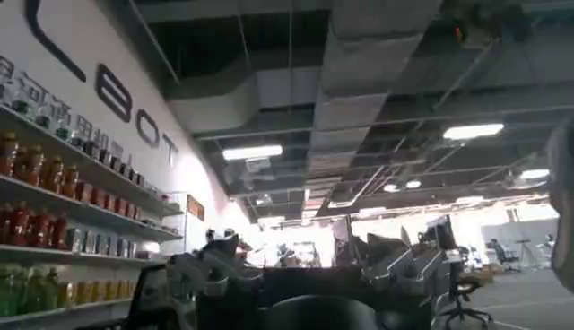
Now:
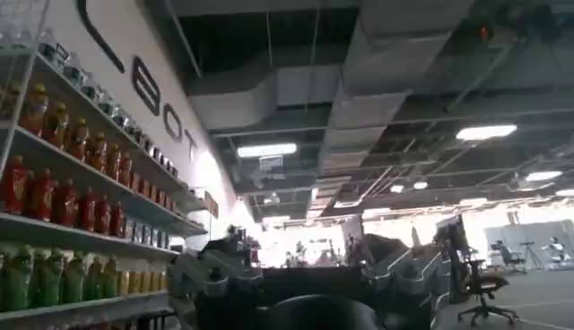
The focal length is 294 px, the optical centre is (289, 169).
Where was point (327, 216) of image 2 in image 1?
[323, 216]
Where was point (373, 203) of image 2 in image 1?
[368, 202]
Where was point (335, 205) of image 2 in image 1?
[330, 205]
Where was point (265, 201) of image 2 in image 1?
[258, 202]
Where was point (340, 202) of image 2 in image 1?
[334, 202]
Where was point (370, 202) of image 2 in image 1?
[365, 201]
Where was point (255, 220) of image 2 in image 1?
[250, 220]
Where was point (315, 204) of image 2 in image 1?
[309, 205]
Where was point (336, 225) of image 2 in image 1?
[331, 226]
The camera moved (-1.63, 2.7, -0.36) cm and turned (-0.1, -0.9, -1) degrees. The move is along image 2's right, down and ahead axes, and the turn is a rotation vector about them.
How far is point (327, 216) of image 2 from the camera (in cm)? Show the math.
In image 1: (323, 216)
Lens distortion: small
Corrected for the turn = (323, 216) rotated by (0.1, 0.9, 1) degrees = (327, 216)
Disparity in x = 327 - 327 = 0 px, too small to triangulate
Depth ~ 464.6 cm
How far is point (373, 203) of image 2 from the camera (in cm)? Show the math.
In image 1: (368, 202)
Lens distortion: small
Corrected for the turn = (368, 202) rotated by (0.1, 0.9, 1) degrees = (372, 203)
Disparity in x = 372 - 373 = -1 px, too small to triangulate
Depth ~ 477.1 cm
